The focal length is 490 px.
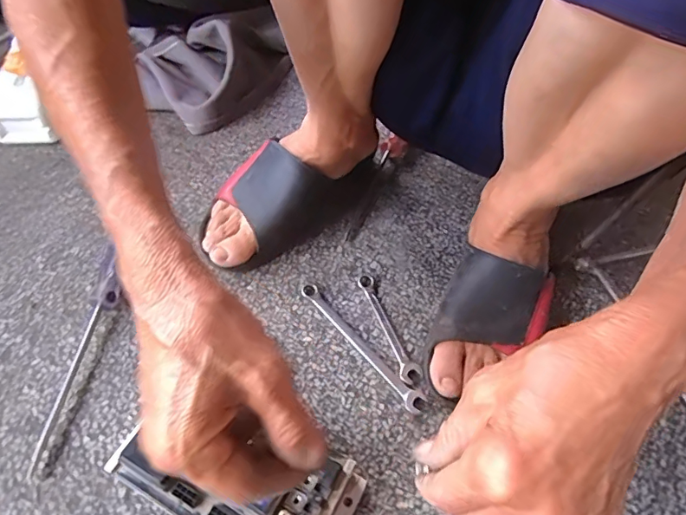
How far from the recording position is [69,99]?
0.236m

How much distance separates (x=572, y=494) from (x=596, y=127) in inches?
7.36

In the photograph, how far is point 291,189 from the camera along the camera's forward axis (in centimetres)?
46.7

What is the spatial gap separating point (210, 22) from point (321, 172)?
31.2 cm

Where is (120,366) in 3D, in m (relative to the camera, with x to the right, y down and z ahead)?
(-0.190, 0.093, 0.422)

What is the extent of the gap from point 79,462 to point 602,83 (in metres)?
0.431

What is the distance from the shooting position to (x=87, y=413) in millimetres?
397

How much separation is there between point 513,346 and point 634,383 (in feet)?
0.665

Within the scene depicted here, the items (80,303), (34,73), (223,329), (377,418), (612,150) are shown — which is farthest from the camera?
(80,303)

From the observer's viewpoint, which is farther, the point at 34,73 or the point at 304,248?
the point at 304,248

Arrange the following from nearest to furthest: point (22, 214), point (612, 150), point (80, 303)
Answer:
point (612, 150) < point (80, 303) < point (22, 214)

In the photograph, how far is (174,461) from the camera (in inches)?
8.13

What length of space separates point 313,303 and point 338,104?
18.2 centimetres

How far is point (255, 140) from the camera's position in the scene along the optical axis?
605 millimetres

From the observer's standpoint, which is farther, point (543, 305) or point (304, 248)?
point (304, 248)

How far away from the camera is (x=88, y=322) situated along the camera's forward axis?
0.443 m

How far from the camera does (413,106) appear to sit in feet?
1.395

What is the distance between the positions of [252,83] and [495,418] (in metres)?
0.553

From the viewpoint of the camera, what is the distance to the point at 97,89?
23.9cm

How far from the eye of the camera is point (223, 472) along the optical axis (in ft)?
0.720

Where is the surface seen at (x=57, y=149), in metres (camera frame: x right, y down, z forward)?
(-0.332, -0.125, 0.572)

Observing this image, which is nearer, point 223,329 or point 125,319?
point 223,329

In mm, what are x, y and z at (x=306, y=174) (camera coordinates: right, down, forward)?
(-35, -79, 469)
